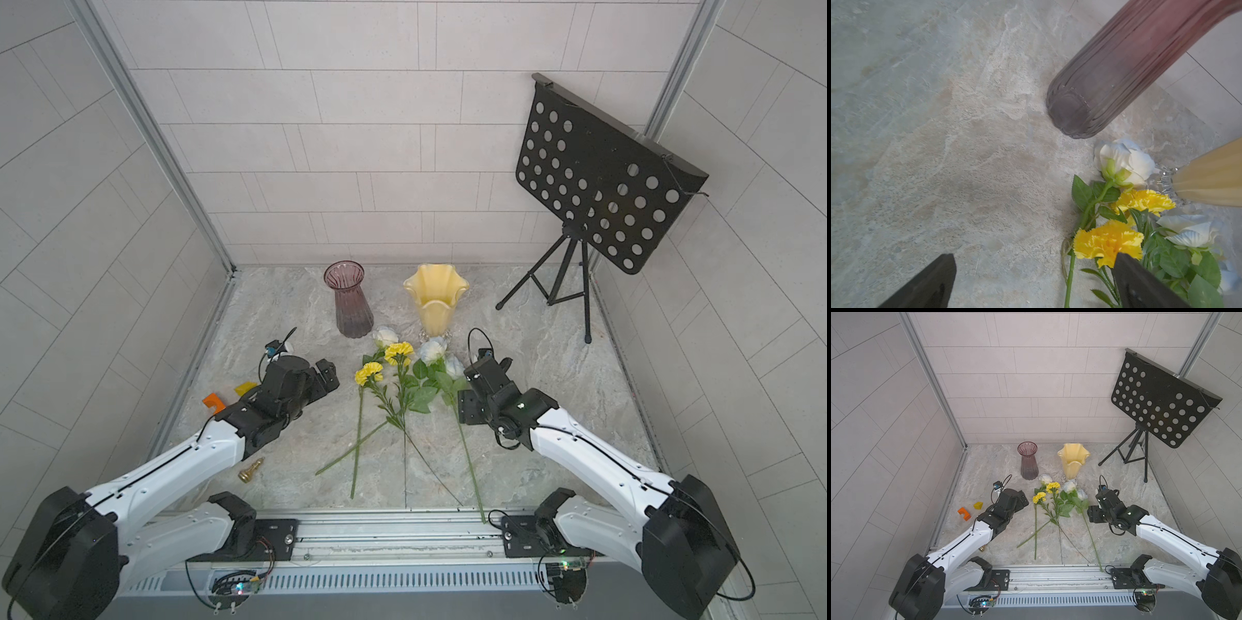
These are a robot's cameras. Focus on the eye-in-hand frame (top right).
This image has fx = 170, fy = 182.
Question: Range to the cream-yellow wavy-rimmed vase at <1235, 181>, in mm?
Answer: about 212 millimetres

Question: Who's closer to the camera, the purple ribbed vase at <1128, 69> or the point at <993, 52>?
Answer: the purple ribbed vase at <1128, 69>

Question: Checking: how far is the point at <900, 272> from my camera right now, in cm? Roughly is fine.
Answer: about 14 centimetres

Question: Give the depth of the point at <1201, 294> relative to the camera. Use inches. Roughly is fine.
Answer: about 9 inches

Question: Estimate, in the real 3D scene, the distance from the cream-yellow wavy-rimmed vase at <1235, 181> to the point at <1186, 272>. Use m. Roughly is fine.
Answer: about 0.14 metres

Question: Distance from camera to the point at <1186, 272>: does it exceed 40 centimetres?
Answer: no

